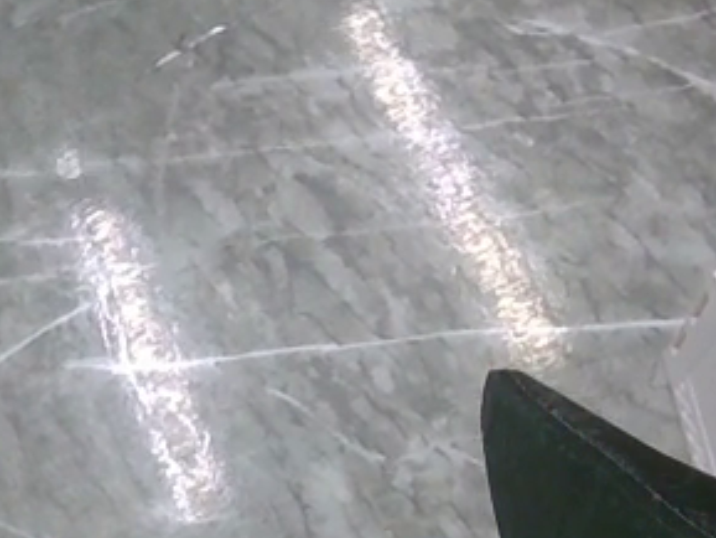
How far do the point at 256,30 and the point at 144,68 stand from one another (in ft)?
0.152

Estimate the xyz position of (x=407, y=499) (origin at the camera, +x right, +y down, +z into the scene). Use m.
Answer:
(0.015, 0.073, 0.312)

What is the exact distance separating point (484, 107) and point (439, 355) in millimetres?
90

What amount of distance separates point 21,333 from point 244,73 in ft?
0.425

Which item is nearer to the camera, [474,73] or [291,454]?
[291,454]

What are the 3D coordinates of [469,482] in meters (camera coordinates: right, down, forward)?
(0.034, 0.067, 0.311)

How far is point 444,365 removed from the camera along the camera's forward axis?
323 millimetres

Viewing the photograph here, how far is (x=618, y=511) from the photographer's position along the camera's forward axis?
0.099 metres

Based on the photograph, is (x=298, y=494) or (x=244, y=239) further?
(x=244, y=239)

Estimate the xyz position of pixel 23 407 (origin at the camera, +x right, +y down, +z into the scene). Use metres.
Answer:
(-0.122, 0.051, 0.343)

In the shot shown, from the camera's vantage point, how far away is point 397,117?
353 millimetres

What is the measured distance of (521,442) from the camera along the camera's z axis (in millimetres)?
132

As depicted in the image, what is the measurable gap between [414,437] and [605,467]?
215 millimetres

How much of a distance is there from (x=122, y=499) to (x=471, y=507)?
0.384 ft

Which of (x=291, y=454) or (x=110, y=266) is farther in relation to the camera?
(x=110, y=266)

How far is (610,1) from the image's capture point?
0.353 meters

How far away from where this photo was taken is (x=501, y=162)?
34.1cm

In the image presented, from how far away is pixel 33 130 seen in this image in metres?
0.378

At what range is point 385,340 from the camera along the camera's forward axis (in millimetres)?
329

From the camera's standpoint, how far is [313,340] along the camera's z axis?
0.333m
